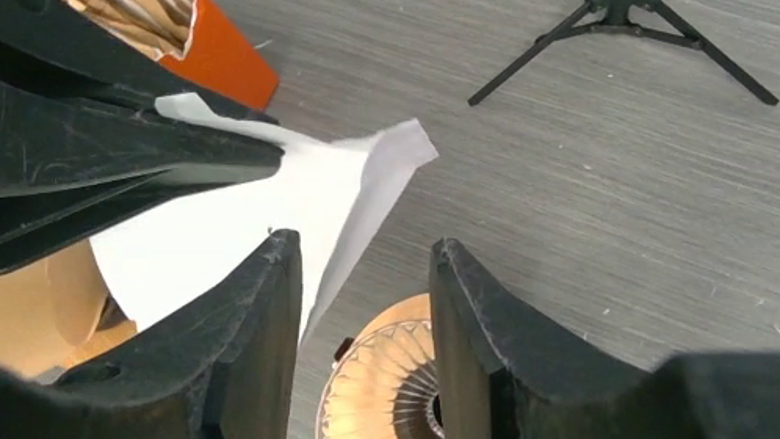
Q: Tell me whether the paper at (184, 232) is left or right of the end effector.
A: Horizontally, the paper at (184, 232) is offset from the gripper to the left.
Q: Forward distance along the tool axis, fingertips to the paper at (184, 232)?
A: The forward distance from the fingertips along the gripper's pointing direction to the paper at (184, 232) is 37 mm.
